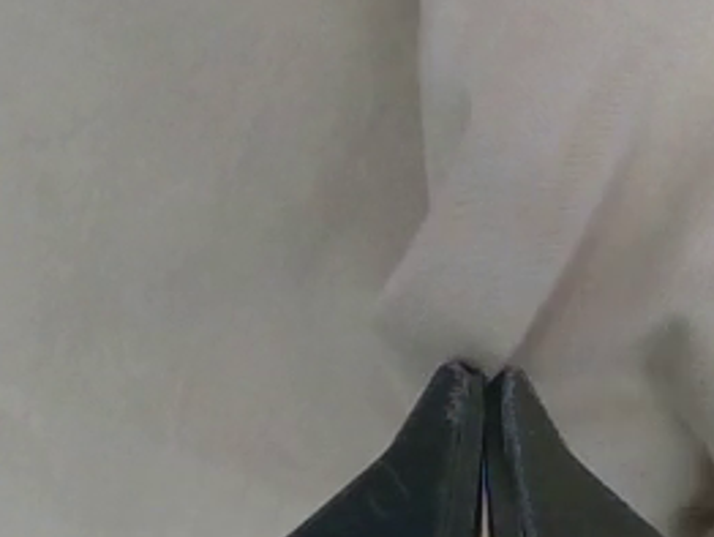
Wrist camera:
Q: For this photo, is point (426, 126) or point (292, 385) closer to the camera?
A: Point (426, 126)
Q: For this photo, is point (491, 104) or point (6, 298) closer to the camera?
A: Point (491, 104)
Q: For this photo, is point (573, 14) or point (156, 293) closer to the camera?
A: Point (573, 14)
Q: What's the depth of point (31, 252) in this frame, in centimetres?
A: Approximately 18.2cm
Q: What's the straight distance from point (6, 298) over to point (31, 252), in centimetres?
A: Approximately 0.9cm
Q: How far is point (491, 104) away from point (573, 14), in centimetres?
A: Approximately 1.8cm
